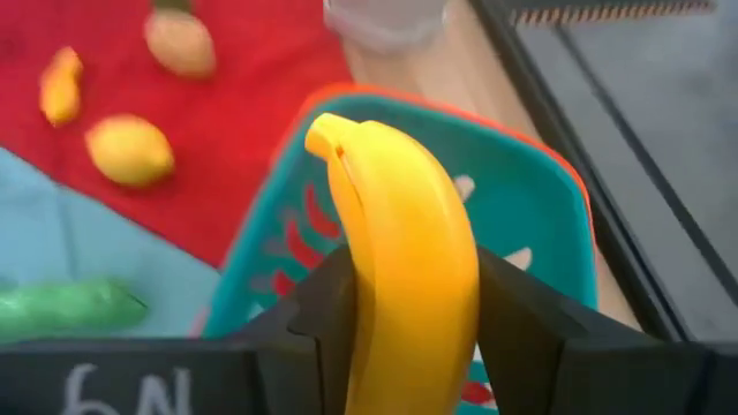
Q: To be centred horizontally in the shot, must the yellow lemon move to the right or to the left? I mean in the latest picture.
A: Right.
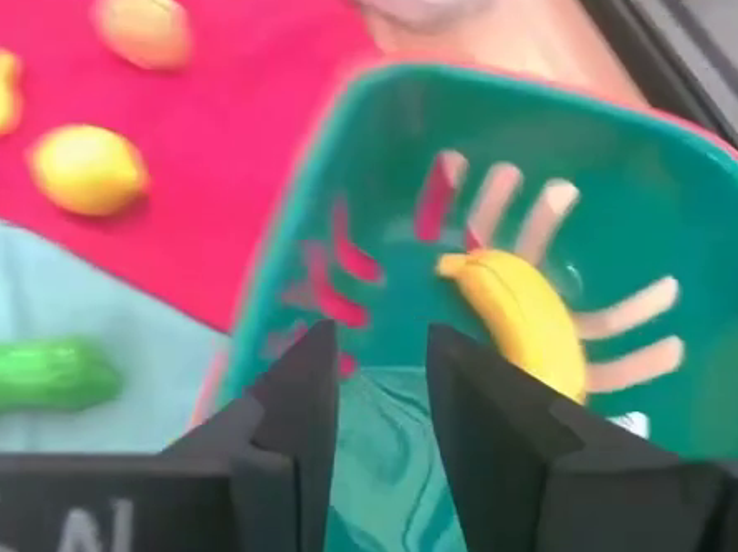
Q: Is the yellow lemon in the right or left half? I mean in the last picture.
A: Left.
